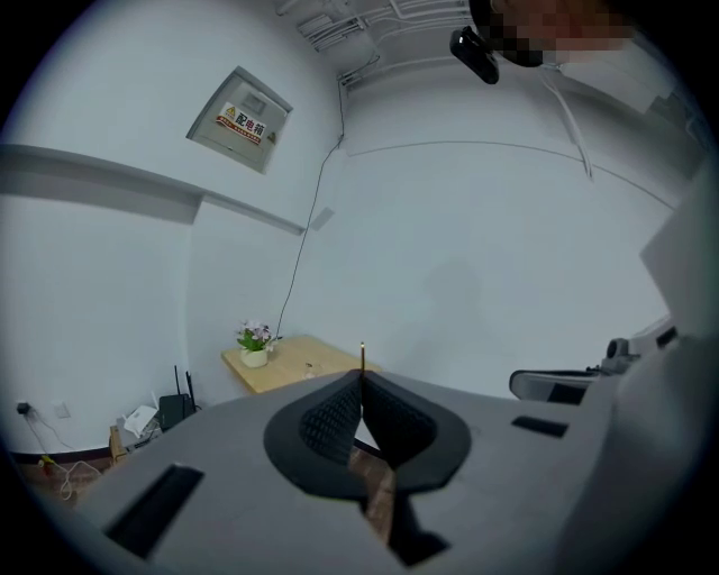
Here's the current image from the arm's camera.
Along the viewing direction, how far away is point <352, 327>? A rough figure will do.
I'd say 106 centimetres.

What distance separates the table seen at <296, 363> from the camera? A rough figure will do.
The depth is 77 centimetres.

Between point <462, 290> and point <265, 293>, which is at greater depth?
I think point <265, 293>.

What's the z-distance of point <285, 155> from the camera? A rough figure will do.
That's 85 centimetres.

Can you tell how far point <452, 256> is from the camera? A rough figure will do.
Close to 81 centimetres.

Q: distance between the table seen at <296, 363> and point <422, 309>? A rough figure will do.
Looks like 71 centimetres.

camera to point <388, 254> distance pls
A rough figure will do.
It's about 97 centimetres away.

